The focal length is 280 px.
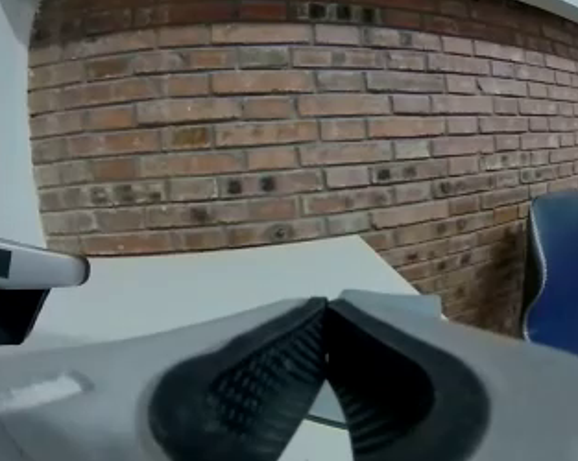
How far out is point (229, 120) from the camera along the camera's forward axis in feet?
1.961

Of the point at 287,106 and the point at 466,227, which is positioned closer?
the point at 287,106

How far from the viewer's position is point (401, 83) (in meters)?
0.613

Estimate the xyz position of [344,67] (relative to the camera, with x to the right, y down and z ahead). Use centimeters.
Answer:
(13.0, -38.9, 58.6)

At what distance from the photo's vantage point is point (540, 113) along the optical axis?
27.27 inches

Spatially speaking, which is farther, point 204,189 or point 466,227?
point 466,227

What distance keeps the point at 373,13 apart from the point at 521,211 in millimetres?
816

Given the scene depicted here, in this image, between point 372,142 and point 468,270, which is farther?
point 468,270

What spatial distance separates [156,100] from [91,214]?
12.53 inches

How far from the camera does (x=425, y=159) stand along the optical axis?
0.685 meters

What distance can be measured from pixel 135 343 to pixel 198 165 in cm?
59.7

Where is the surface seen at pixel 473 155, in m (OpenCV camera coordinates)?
(0.544, -0.200, 0.702)

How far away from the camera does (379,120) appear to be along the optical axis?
638mm

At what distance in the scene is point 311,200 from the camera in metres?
0.678

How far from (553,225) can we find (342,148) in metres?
0.661

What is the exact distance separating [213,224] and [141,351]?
0.613 meters

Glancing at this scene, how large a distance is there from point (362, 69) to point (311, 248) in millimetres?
458

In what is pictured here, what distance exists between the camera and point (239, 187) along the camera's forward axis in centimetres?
64.7

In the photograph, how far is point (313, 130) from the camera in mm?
626

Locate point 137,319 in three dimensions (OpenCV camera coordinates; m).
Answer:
(-0.243, 0.151, 0.441)

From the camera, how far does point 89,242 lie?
645 mm
